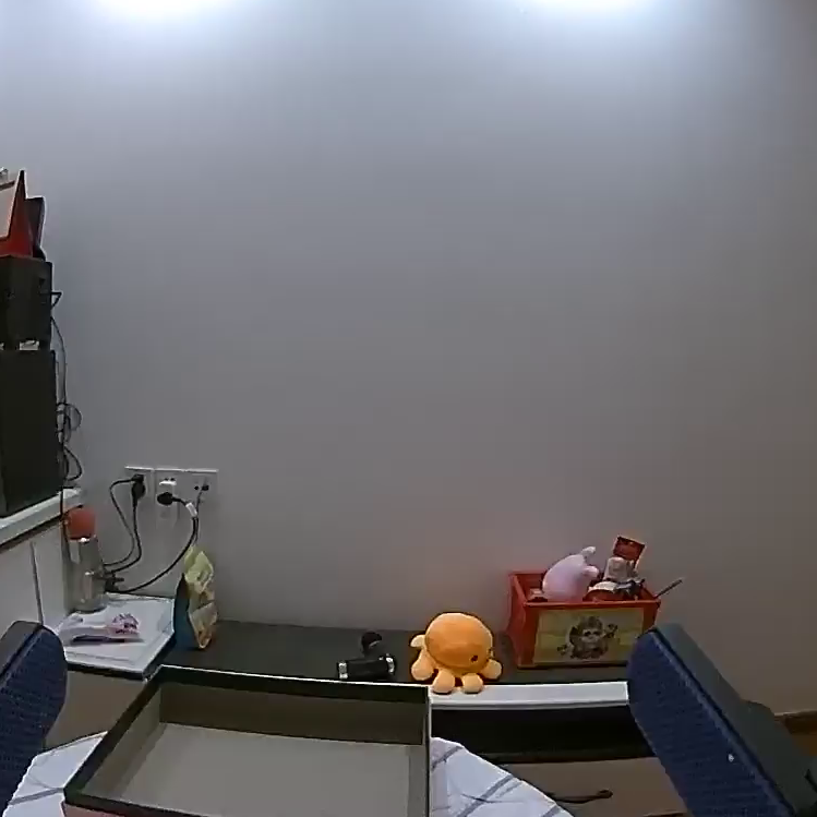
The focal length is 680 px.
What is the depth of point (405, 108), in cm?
147.2
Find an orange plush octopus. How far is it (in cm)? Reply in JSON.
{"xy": [455, 648], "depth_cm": 131.3}
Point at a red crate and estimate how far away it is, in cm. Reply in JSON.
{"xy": [552, 634], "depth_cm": 137.4}
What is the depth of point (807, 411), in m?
1.465
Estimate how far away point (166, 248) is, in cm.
156.1
